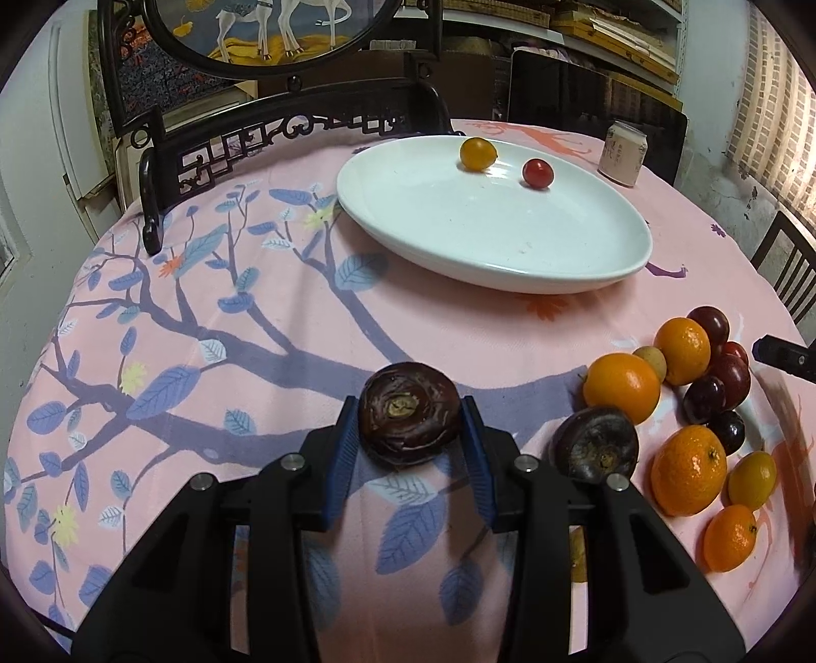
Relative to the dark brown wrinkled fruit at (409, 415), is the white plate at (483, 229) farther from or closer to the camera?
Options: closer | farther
farther
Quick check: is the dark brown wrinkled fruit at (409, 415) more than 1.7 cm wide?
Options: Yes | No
Yes
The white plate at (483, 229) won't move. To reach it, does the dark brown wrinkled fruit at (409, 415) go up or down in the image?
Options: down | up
up
